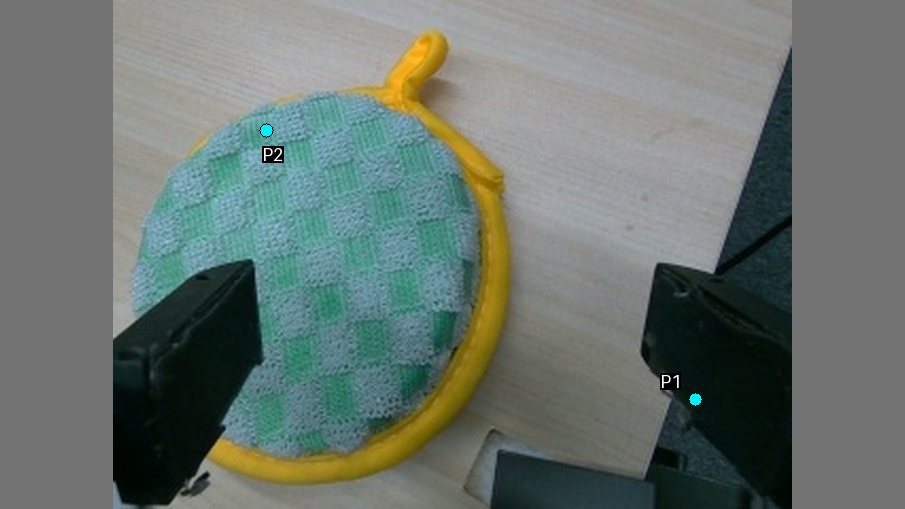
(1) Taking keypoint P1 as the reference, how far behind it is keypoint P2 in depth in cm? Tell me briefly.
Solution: Measured from the camera, keypoint P2 sits behind keypoint P1 by 5.8 cm.
